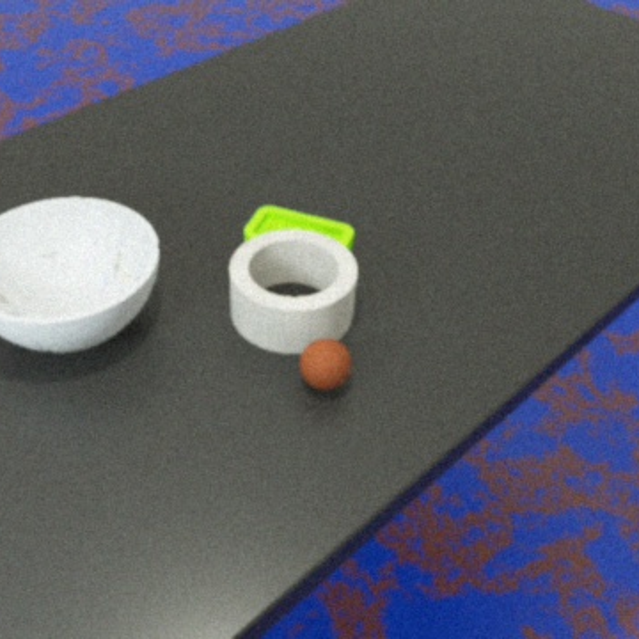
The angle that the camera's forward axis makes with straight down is 47 deg.
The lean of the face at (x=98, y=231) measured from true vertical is 23 deg.
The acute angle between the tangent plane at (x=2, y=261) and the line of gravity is 27 deg.
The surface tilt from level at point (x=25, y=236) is 69 deg.
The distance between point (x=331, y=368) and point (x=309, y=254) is 0.134 m.
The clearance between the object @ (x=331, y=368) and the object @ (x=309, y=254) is 0.014 m.
